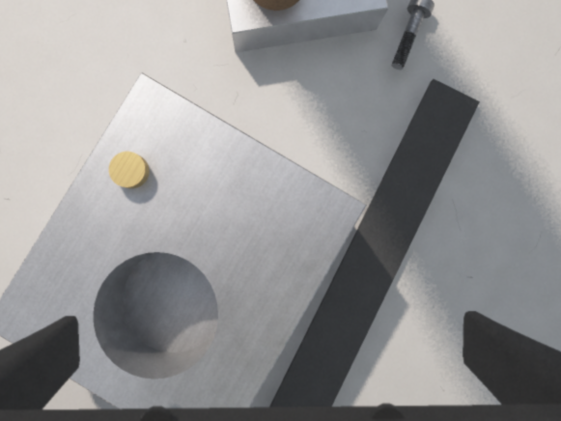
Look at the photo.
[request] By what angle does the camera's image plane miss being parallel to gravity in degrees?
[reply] 87
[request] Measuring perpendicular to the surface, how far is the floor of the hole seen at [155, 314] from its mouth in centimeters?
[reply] 4
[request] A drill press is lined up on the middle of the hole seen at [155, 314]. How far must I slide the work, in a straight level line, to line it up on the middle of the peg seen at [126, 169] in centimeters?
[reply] 5
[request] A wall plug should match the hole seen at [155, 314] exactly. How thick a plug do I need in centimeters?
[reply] 4
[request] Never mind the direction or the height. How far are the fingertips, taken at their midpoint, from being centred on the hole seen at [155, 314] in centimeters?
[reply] 4
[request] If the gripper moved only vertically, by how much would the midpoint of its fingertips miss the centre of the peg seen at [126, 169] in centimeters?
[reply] 7
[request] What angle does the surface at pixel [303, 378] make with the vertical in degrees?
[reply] 90
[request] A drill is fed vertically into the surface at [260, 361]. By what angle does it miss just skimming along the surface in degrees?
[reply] 90
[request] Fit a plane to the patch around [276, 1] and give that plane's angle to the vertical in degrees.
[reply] 0
